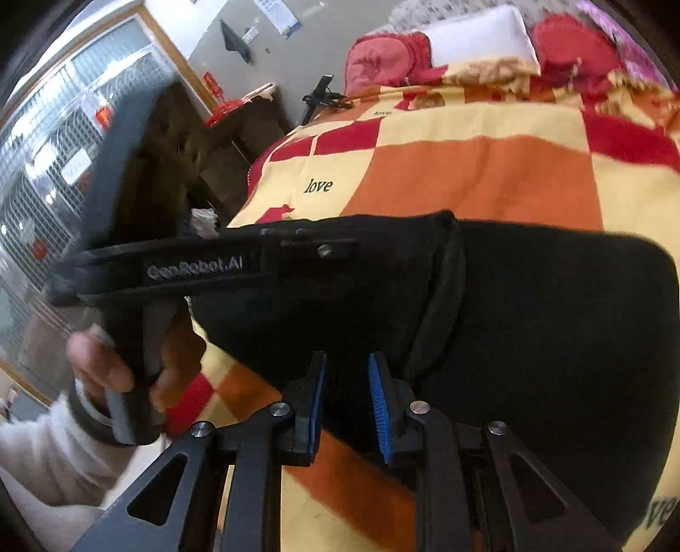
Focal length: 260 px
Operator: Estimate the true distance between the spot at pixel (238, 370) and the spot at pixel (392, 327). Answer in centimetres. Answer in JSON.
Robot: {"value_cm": 14.1}
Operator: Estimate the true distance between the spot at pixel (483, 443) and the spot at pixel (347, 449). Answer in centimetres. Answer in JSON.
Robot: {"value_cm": 8.6}
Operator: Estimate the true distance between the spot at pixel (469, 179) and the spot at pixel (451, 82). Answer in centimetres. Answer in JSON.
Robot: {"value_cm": 57.6}
